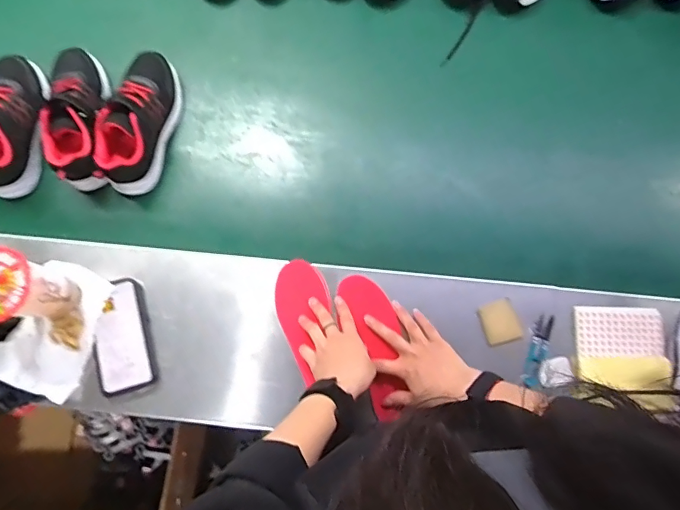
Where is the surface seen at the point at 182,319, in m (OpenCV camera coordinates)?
(-0.230, 0.094, 0.689)

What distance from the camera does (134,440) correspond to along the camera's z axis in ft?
3.48

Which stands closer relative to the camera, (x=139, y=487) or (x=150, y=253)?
(x=150, y=253)

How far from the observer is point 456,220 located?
0.75 m

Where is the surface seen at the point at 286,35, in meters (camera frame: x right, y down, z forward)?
(-0.091, -0.377, 0.805)

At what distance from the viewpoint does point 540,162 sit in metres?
0.77

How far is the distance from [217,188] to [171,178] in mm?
81

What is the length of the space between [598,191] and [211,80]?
2.234 ft

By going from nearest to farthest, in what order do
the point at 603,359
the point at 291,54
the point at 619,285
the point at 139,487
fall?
the point at 603,359
the point at 619,285
the point at 291,54
the point at 139,487

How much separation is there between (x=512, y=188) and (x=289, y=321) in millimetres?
418

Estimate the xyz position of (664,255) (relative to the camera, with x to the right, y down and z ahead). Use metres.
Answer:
(0.523, 0.000, 0.739)

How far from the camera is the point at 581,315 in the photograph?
66.2cm

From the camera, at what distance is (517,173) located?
2.498 feet

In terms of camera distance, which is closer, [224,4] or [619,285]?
[619,285]

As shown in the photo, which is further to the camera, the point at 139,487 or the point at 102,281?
the point at 139,487

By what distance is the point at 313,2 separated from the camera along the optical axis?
0.81m

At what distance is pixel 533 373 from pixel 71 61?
0.86m

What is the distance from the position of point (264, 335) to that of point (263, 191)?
0.752ft

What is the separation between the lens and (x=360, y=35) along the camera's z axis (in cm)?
78.8

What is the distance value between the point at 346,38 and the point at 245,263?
0.41m

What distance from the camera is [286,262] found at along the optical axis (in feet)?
2.33

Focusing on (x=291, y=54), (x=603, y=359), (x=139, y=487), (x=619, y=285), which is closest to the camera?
(x=603, y=359)

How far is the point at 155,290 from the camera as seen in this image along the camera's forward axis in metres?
0.69
